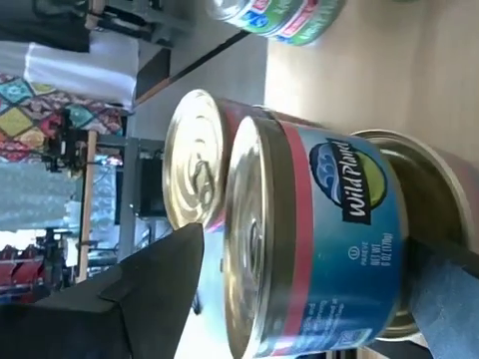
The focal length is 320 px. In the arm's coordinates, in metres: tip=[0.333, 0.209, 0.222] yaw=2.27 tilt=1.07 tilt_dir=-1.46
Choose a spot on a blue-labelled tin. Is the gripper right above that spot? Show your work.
Blue-labelled tin: at (338, 239)
Going straight down, the gripper lands at: (435, 236)
Offset right in the image ≈ 0.022 m, ignoring height (the point only appears left of the landing spot because of the viewpoint)
Offset up in the image ≈ 0.000 m
Image right, in the arm's axes = (cos(yaw), sin(yaw)) = (cos(2.27), sin(2.27)) = (-0.644, 0.765)
Image up, in the arm's axes = (-sin(yaw), cos(yaw)) = (-0.765, -0.644)
Move = offset right × image right + offset up × image up = 0.022 × (-0.644, 0.765) + 0.000 × (-0.765, -0.644) = (-0.014, 0.017) m
Target = tip + move = (0.333, 0.209) + (-0.014, 0.017) = (0.319, 0.226) m
Distance to move = √((-0.014)² + 0.017²) = 0.022 m
Lined up (within 0.02 m)? 0.022 ≥ 0.02, so no
